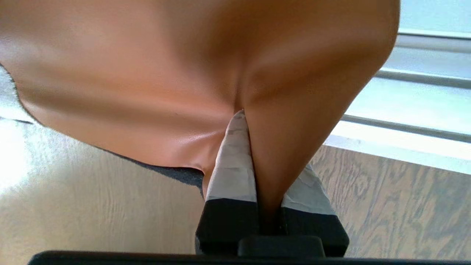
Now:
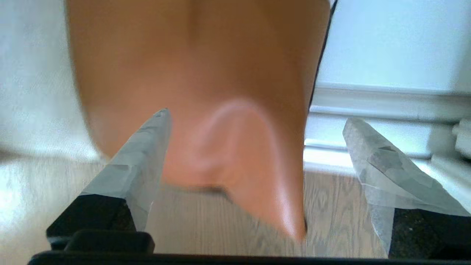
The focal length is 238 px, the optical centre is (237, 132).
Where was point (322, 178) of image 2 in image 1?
[363, 160]
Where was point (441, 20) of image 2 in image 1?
out of view
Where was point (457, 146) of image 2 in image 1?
out of view
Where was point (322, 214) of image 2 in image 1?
[358, 203]
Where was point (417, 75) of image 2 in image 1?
out of view
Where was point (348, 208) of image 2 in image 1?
[393, 198]
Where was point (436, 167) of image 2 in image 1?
out of view
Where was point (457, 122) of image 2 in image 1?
out of view
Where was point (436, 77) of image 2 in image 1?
out of view
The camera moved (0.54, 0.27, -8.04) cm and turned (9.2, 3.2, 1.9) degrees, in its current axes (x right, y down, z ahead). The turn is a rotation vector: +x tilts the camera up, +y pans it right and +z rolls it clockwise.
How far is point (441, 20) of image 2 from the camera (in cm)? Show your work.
In image 1: out of view, so can't triangulate
Estimated depth ≈ 21.9 cm
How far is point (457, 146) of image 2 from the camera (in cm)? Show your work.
In image 1: out of view, so can't triangulate
Estimated depth ≈ 23.0 cm
